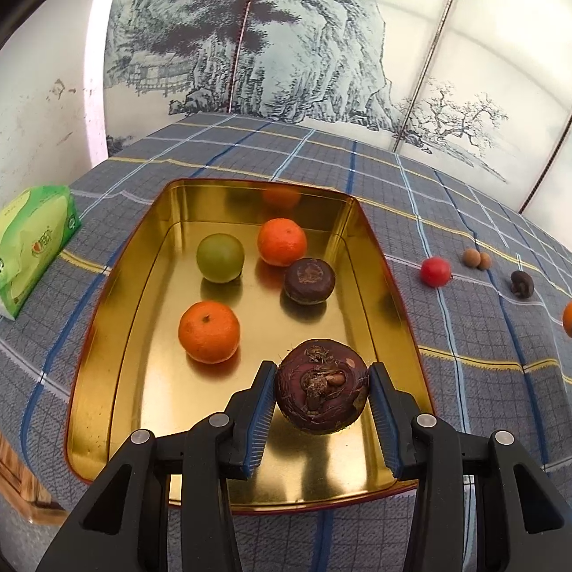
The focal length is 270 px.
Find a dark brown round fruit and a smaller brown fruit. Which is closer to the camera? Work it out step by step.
Dark brown round fruit: pixel (321, 382), depth ~ 10.4 cm
Smaller brown fruit: pixel (470, 257), depth ~ 30.4 cm
Depths: 10.4 < 30.4
Closer to the camera: dark brown round fruit
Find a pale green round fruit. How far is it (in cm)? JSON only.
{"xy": [221, 253], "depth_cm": 18.2}
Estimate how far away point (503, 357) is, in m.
0.223
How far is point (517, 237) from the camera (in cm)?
47.1
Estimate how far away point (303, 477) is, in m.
0.129
